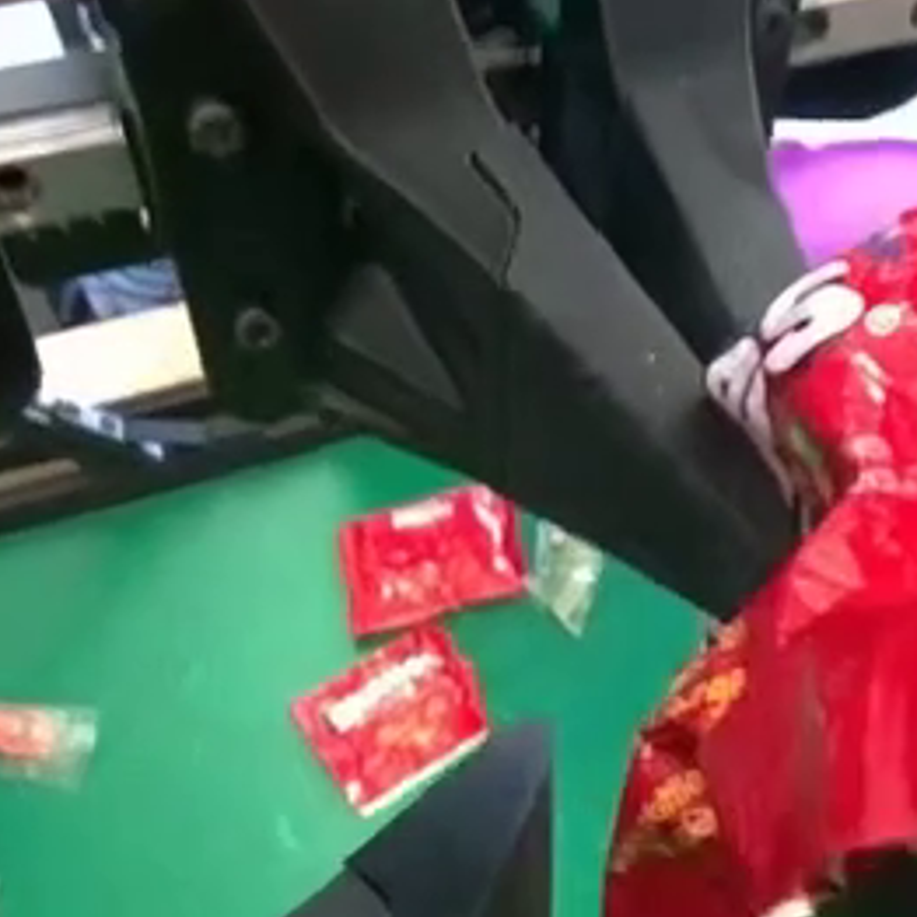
The physical width of the red candy packet seen at (432, 551) comes out to 8.8 centimeters.
